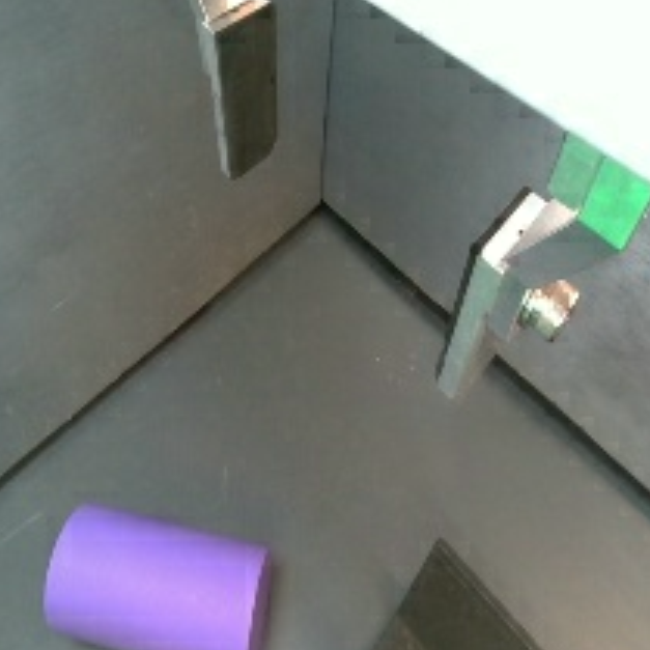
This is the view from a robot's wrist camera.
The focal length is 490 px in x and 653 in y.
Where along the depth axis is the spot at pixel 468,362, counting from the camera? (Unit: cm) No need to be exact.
13 cm
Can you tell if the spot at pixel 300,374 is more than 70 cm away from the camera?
no
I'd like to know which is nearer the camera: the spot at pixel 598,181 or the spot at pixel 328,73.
the spot at pixel 598,181
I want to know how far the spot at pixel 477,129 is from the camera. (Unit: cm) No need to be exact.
35 cm
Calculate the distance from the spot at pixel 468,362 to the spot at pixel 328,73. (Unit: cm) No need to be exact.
33 cm
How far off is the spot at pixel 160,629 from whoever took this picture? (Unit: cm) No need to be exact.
22 cm
